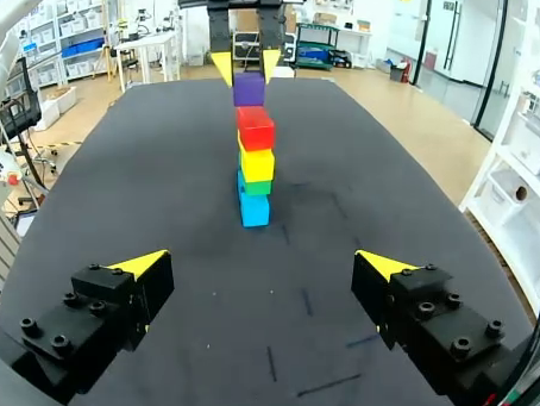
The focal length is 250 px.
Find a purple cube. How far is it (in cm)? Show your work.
Location: (249, 82)
Opposite edges: (233, 89), (264, 89)
Apparent size = 264 − 233 = 31 px
Actual size ≈ 3.1 cm
Depth = focal length × actual size / apparent size = 250 × 3.1 / 31 = 25.0 cm
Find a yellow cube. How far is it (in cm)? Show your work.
Location: (257, 163)
Opposite edges: (241, 159), (274, 156)
Apparent size = √((274 − 241)² + (159 − 156)²) = 33 px
Actual size ≈ 3.5 cm
Depth = focal length × actual size / apparent size = 250 × 3.5 / 33 = 26.5 cm
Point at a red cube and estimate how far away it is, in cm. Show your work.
Location: (255, 124)
Opposite edges: (238, 129), (274, 127)
Apparent size = √((274 − 238)² + (129 − 127)²) = 36 px
Actual size ≈ 3.7 cm
Depth = focal length × actual size / apparent size = 250 × 3.7 / 36 = 25.7 cm
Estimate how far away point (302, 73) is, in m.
3.684
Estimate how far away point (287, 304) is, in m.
0.218
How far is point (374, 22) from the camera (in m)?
4.027
